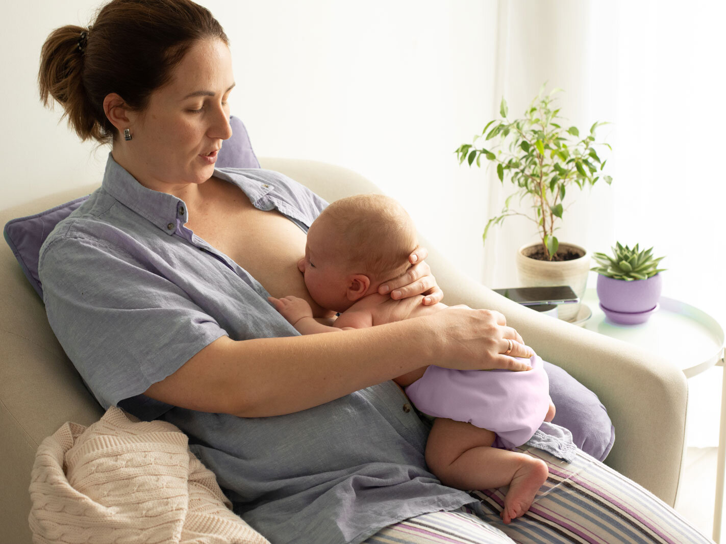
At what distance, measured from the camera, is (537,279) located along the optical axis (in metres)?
2.14

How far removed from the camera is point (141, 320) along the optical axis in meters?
1.15

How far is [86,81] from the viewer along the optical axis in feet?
4.31

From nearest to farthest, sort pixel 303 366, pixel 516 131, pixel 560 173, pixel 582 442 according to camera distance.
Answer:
pixel 303 366 < pixel 582 442 < pixel 560 173 < pixel 516 131

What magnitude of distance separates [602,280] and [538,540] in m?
0.99

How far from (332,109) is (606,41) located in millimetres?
1055

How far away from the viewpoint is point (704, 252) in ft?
8.28

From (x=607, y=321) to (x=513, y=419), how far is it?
975 millimetres

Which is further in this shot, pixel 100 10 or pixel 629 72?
pixel 629 72

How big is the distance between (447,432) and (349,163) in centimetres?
143

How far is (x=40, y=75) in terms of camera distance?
139 cm

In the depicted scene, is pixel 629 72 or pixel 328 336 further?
pixel 629 72

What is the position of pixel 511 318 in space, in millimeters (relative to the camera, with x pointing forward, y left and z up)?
(1689, -357, -113)

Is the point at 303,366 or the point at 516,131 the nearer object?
the point at 303,366

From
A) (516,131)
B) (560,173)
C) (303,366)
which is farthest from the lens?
(516,131)

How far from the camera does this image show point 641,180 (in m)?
2.61

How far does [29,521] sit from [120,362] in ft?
0.88

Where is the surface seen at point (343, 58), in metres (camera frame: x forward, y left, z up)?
(2.35, 0.07, 0.71)

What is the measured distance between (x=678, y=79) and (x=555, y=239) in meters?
0.84

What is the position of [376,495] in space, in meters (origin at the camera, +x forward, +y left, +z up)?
(1.18, -0.02, -0.38)

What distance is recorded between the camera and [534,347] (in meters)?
1.63

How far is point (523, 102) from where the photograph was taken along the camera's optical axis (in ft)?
9.51

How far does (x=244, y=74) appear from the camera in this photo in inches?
81.5
